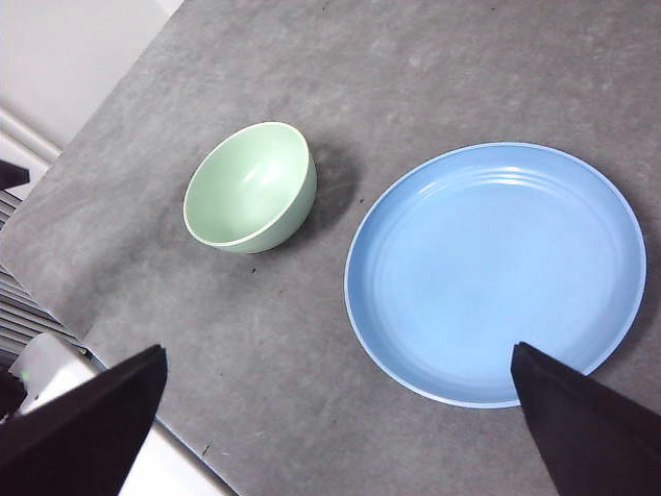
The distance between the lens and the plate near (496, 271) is 13.3 inches.
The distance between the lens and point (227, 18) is 27.4 inches.
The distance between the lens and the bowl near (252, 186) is 19.4 inches.
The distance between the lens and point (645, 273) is 11.7 inches.
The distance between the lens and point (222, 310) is 17.2 inches.
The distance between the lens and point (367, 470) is 12.4 inches.
